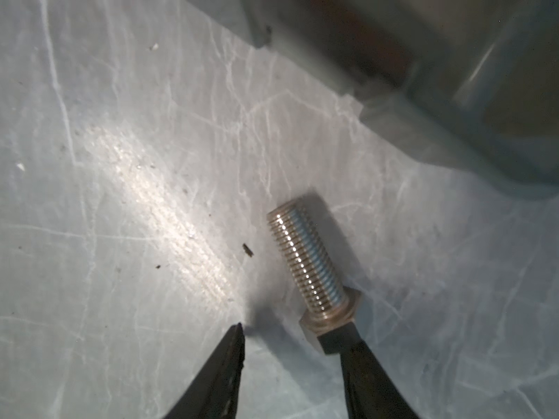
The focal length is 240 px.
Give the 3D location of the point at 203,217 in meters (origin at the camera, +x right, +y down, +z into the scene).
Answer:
(-0.030, 0.003, 0.097)

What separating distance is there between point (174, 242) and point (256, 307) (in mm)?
44

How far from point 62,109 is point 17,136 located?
0.021 metres

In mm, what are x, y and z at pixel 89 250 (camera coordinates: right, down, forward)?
(-79, 16, 104)

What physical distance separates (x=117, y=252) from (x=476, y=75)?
149 millimetres

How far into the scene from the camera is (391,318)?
0.102m

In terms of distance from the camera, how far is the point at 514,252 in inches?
3.61

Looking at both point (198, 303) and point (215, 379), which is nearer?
point (215, 379)

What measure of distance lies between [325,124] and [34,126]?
0.110m

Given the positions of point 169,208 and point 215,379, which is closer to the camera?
point 215,379

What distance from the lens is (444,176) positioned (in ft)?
0.285

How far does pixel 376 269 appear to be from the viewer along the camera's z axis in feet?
0.318

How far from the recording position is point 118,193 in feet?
0.318

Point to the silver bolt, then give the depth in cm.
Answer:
(309, 261), 8.3 cm

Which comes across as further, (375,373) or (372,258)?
(372,258)

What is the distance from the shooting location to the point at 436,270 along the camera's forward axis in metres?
0.096

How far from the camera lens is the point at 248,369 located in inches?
4.43

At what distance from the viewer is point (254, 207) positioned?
95 mm
